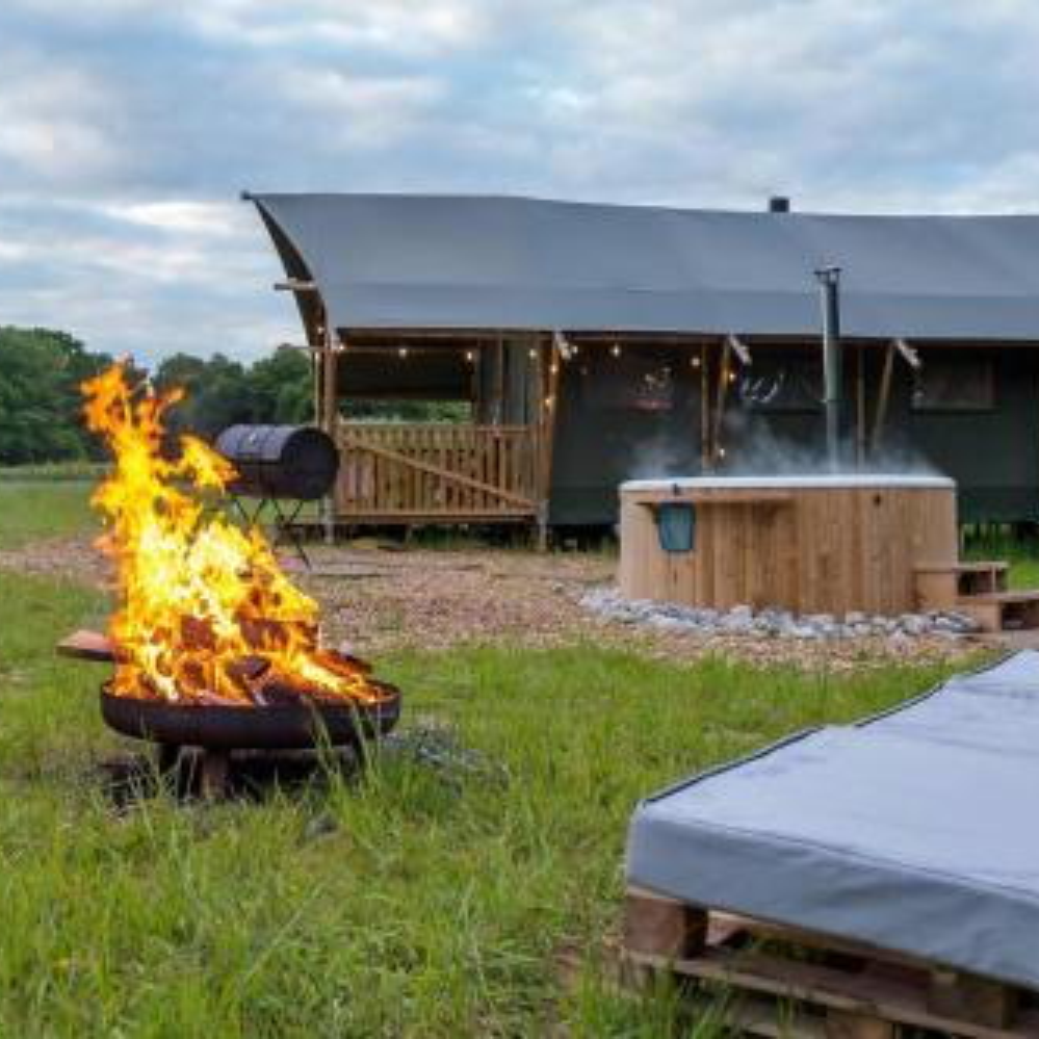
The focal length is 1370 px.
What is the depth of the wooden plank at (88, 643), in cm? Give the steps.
Opposite edges: (56, 643), (113, 648)
Real size ≈ 17.6 cm
Apparent size = sqrt((113 - 56)^2 + (648 - 643)^2) = 57 px
Depth = focal length * real size / apparent size = 1370 * 17.6 / 57 = 423.0 cm
